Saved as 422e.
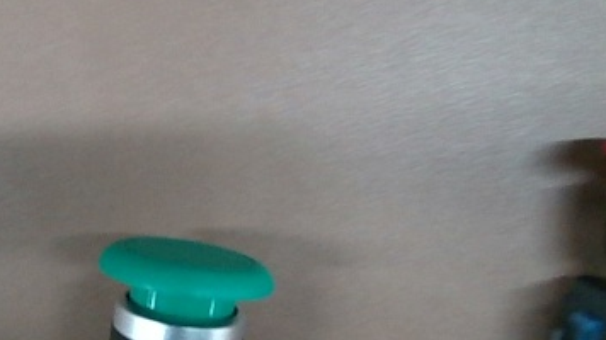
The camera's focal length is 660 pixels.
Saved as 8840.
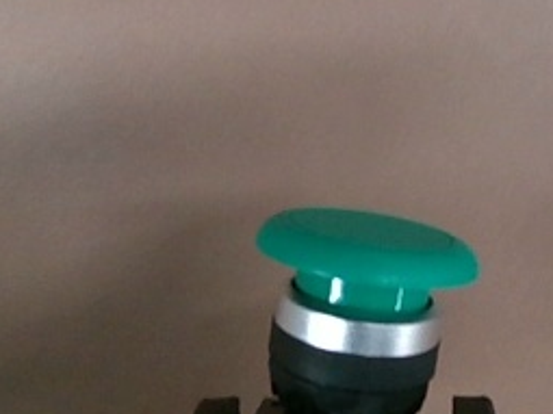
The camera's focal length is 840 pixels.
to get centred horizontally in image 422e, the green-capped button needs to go right.
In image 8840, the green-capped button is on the right.
